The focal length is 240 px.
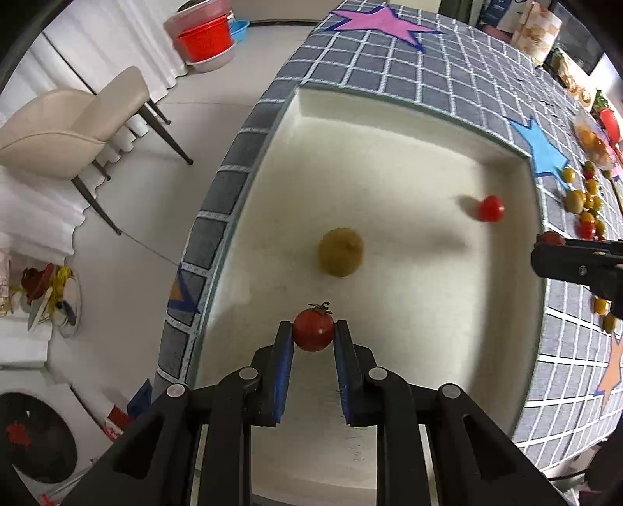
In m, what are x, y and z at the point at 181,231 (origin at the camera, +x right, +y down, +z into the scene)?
(-0.483, -0.124, 0.774)

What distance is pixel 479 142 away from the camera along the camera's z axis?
144mm

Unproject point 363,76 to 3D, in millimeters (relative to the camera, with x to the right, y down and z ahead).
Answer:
(53, -201, 194)

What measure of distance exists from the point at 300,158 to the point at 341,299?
0.108 m

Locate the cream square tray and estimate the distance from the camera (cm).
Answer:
(389, 162), 16.4 cm

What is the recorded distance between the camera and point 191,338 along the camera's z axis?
14.8cm

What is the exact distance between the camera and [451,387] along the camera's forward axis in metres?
0.064

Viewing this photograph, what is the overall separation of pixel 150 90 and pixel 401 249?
158.9 centimetres

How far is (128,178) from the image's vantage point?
2.834ft

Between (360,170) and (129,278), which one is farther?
(129,278)

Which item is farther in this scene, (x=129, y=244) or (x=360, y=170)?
(x=129, y=244)

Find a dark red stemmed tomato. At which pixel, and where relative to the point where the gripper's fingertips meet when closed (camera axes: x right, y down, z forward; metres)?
(314, 329), offset (0.000, -0.004, -0.020)

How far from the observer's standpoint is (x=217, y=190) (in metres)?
0.172

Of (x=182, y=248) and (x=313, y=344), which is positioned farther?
(x=182, y=248)

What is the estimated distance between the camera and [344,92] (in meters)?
0.148

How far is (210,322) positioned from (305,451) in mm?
105

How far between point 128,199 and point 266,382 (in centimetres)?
118.6

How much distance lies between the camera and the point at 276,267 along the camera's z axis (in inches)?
5.92

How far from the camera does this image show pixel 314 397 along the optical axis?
13.1 centimetres
